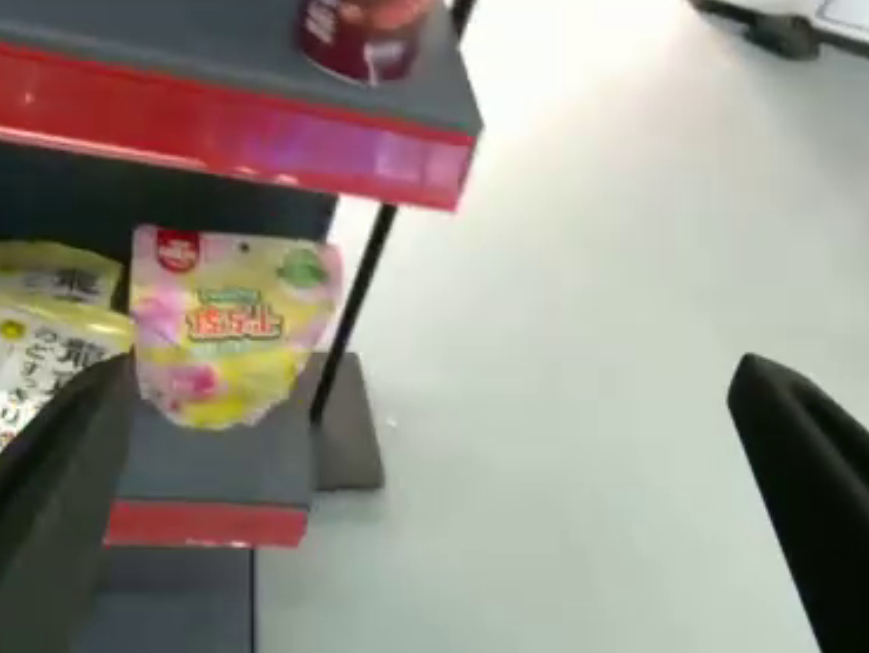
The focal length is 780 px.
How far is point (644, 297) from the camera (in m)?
1.964
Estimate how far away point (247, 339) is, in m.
0.683
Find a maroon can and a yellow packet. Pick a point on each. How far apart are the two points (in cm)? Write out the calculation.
Maroon can: at (360, 19), depth ≈ 36.7 cm
Yellow packet: at (41, 268), depth ≈ 77.1 cm
Difference in the image plane ≈ 32.8 cm
Depth difference = 77.1 − 36.7 = 40.4 cm
Distance = √(difference in the image plane² + depth difference²) = √(32.8² + 40.4²) = 52.0 cm
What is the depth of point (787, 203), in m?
2.434
